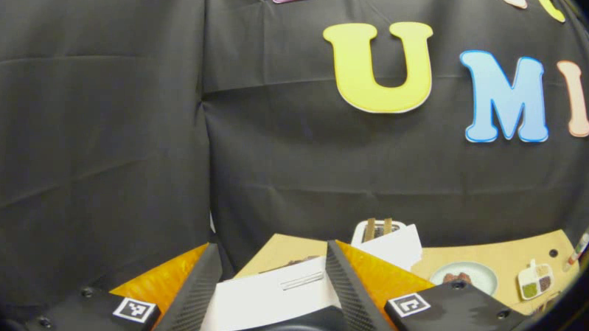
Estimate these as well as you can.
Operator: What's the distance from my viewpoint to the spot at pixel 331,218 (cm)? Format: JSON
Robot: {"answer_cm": 79.7}
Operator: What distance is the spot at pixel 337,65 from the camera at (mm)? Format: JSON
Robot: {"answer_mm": 651}
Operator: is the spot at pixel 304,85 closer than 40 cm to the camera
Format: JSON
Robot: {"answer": false}
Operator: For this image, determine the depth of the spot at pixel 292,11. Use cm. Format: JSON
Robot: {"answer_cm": 66.3}
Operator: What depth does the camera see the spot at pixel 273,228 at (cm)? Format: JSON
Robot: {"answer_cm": 90.2}
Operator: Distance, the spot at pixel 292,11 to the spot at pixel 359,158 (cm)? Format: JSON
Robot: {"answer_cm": 61.9}
